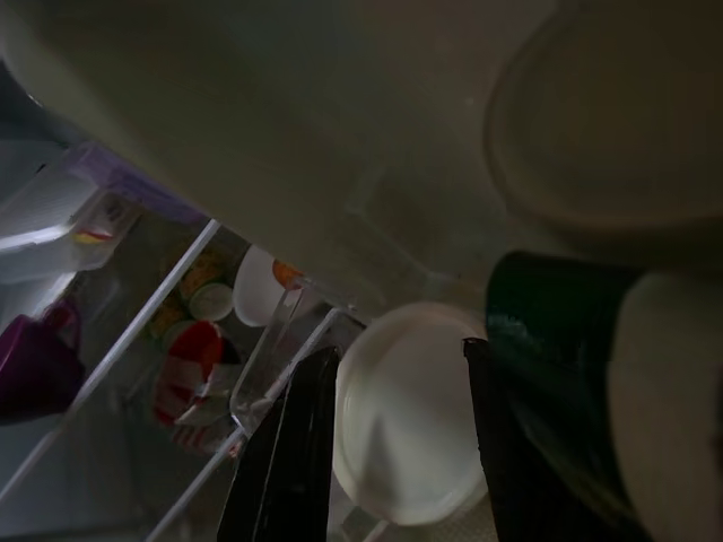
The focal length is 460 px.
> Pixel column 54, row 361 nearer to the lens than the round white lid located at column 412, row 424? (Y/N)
N.
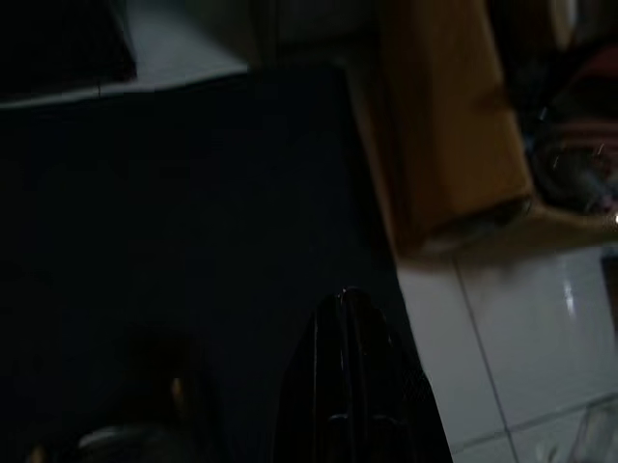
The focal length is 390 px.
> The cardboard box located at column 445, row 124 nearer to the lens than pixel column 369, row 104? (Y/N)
Y.
